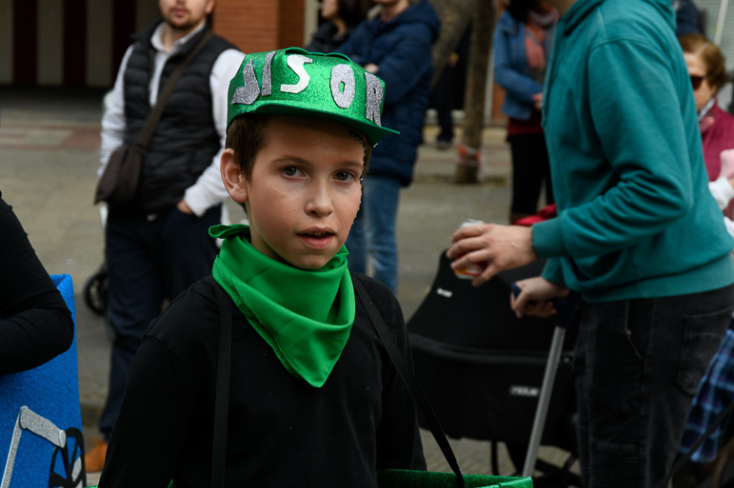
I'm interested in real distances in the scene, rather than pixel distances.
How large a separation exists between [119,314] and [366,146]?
11.0 ft

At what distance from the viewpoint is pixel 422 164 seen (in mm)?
14859

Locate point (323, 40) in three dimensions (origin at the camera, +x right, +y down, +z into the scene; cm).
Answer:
(-30, -138, 751)

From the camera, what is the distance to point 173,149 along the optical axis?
4995 millimetres

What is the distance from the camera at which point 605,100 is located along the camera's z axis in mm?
2882

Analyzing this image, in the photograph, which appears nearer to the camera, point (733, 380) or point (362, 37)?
point (733, 380)

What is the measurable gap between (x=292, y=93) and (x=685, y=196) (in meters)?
1.44

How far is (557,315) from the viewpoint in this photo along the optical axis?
3625 mm

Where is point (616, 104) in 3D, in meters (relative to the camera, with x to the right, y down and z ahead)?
(0.64, -0.36, 2.85)

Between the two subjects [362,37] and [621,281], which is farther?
[362,37]

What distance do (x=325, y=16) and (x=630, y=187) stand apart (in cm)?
540

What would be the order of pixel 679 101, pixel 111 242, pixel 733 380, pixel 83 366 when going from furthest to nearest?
pixel 83 366, pixel 111 242, pixel 733 380, pixel 679 101

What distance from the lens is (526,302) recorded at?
3.40 metres

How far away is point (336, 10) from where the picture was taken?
24.2 feet

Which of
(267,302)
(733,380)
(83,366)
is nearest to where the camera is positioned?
(267,302)

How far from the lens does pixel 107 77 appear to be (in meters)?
24.5

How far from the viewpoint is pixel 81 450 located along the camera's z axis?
2867mm

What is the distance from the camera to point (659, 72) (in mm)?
2885

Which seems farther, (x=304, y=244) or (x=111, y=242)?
(x=111, y=242)

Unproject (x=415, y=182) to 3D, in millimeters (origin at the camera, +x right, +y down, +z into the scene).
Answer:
(591, -754, 13552)

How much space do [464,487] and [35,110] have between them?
61.2 ft

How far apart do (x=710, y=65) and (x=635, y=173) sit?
2.27 metres

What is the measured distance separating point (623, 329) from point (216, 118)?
8.23 feet
